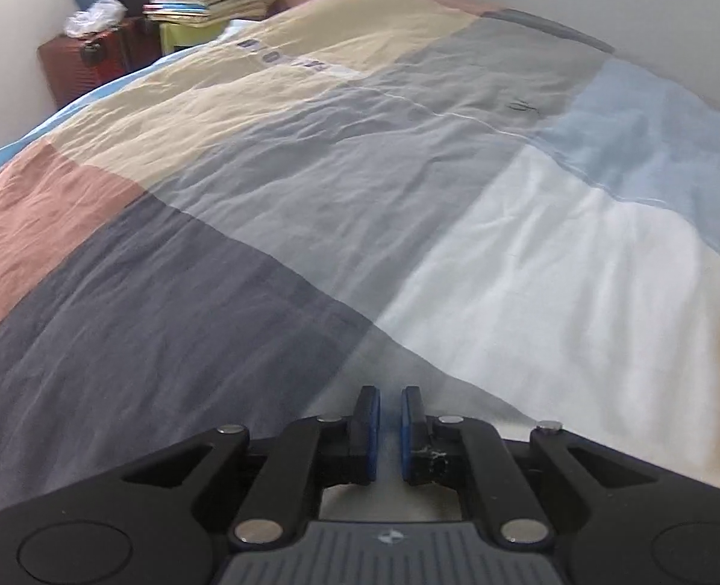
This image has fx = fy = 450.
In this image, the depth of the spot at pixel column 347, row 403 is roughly 0.155 m.
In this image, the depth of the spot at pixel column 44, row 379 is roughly 0.163 m.
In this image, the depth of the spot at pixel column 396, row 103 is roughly 0.312 m.
